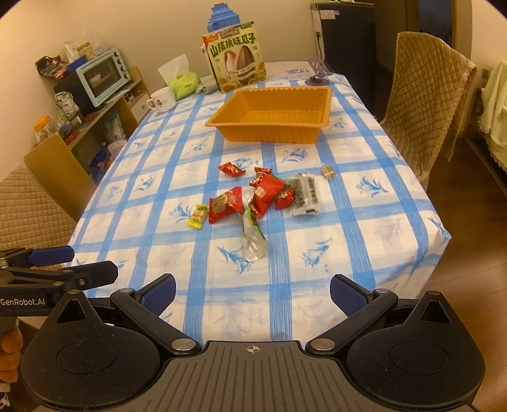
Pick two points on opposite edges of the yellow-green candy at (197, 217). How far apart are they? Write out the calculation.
Actual span ≈ 4.8 cm
Edge pixels: (192, 227), (204, 204)
Span in pixels = √((204 - 192)² + (227 - 204)²) = 26 px
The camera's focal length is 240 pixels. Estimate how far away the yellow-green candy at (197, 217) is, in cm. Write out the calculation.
Depth = focal length × actual span / span in pixels = 240 × 4.8 / 26 = 44.3 cm
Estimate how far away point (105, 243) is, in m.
0.441
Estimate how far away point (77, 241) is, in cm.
47.2
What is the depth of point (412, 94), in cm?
74.0
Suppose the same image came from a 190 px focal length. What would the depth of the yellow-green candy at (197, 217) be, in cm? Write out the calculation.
Depth = focal length × actual span / span in pixels = 190 × 4.8 / 26 = 35.1 cm
